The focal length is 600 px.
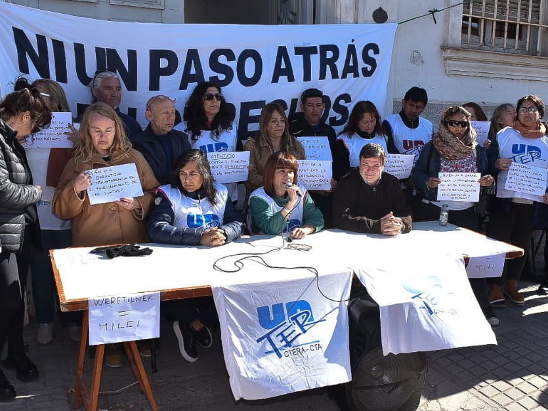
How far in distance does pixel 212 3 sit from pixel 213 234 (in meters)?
7.21

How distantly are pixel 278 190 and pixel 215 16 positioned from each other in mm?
6715

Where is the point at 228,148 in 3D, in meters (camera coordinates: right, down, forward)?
(-0.37, -0.46, 4.90)

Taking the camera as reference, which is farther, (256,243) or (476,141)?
(476,141)

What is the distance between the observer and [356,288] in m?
3.67

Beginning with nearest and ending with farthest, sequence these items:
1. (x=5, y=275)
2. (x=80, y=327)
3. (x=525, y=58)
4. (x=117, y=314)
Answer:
(x=117, y=314) < (x=5, y=275) < (x=80, y=327) < (x=525, y=58)

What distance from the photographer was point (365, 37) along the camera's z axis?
20.1ft

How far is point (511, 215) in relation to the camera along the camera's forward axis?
5.18 metres

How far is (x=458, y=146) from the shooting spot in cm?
475

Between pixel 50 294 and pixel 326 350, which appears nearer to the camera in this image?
pixel 326 350

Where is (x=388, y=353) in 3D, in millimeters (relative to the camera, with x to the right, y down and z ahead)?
(652, 840, 3328)

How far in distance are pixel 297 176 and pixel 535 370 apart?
2272mm

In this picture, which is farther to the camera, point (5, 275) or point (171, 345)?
point (171, 345)

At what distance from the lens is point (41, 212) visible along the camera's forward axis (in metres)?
4.55

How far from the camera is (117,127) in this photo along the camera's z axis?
3.97m

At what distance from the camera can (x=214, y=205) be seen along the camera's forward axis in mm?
4058

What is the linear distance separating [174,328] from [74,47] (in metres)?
2.49

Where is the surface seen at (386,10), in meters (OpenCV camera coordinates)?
(1.26, -2.17, 6.60)

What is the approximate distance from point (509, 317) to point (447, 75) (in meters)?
3.32

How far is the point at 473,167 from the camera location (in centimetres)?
484

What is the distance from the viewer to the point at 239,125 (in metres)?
5.65

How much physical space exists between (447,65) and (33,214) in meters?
5.22

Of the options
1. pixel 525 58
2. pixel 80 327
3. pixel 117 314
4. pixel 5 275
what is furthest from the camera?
pixel 525 58
